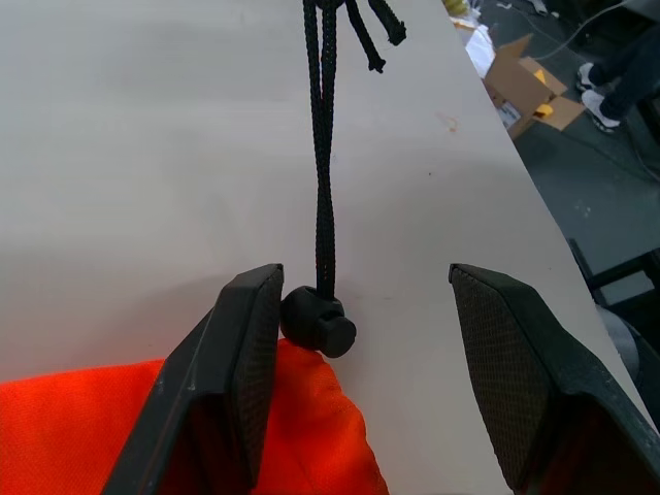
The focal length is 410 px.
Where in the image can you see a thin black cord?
(322, 155)

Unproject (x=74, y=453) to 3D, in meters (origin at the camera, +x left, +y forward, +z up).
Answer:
(0.052, 0.083, -0.042)

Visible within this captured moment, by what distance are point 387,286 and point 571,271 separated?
9.6cm

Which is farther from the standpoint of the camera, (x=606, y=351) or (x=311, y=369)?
(x=606, y=351)

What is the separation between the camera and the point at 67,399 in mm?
87

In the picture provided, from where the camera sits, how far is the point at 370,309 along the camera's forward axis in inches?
4.92

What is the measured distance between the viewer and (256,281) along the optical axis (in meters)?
0.092

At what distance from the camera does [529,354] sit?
65 mm

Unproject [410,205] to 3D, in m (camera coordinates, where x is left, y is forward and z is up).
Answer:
(-0.032, 0.162, 0.018)

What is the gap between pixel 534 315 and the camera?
72 millimetres

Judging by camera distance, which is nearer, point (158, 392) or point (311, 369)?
point (158, 392)

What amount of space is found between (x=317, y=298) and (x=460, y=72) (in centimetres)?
19.6

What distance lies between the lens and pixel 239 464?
6.5cm

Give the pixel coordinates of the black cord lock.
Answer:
(318,321)

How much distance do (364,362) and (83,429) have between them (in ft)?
0.224

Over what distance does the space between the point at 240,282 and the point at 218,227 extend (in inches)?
1.67

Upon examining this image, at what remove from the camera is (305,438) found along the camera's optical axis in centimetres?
9.1

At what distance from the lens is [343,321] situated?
0.098 metres

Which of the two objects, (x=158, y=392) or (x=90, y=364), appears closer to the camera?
(x=158, y=392)
